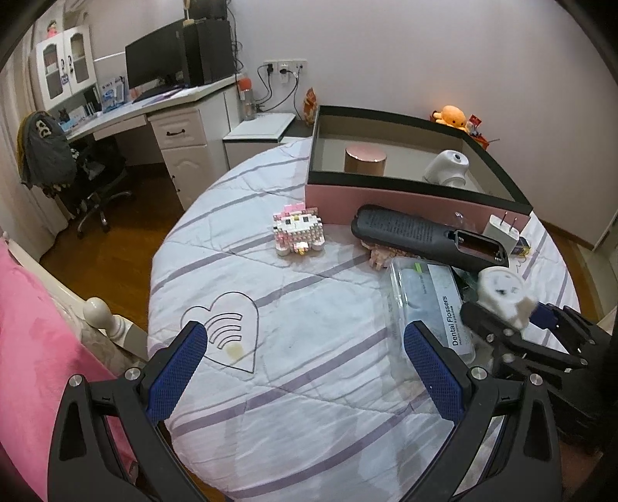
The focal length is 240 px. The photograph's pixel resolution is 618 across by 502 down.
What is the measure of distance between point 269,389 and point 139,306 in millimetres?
1125

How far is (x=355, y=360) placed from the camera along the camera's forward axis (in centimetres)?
15.0

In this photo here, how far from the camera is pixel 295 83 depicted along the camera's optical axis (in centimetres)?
109.6

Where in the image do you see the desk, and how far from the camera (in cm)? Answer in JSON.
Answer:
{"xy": [309, 386], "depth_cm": 13.8}

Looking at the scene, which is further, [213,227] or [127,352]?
[127,352]

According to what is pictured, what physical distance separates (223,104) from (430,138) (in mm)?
1041

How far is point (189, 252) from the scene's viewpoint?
0.211 meters

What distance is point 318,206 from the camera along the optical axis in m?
0.225

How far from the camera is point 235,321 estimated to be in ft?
0.554

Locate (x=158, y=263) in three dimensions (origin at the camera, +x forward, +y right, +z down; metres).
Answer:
(0.209, -0.147, 0.009)

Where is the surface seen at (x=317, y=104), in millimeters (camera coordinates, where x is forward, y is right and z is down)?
(1176, 84, -867)

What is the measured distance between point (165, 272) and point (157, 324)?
0.175 feet

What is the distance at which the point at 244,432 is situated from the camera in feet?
0.384

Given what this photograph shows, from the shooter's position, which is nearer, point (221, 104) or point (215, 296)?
point (215, 296)

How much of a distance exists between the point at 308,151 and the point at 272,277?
0.767 feet

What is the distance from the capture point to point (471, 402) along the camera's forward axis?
0.049 meters

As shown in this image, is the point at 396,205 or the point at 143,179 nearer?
the point at 396,205

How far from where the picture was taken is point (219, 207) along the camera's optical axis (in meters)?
0.254
